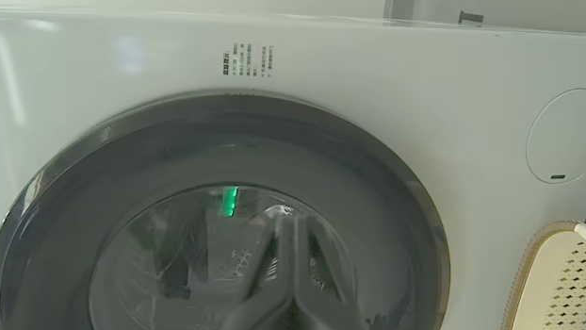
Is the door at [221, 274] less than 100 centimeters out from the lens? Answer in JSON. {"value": true}
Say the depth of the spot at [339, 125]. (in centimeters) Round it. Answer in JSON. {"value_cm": 43}
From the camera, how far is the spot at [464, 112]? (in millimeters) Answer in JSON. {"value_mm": 492}
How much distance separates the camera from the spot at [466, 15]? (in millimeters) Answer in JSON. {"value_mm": 951}
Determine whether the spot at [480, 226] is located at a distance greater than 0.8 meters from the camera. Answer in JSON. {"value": false}
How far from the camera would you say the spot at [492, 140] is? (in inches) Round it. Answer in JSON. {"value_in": 20}
